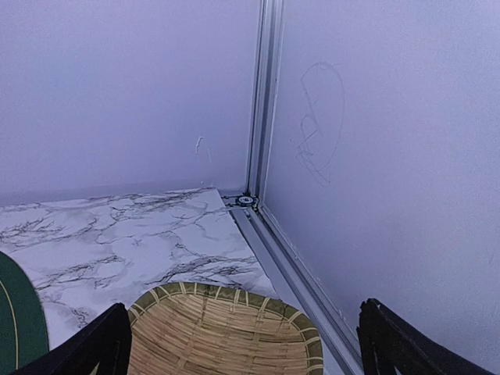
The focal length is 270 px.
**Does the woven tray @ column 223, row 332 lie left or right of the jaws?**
Left.

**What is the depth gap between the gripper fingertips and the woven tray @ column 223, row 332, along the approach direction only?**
0.077 m.

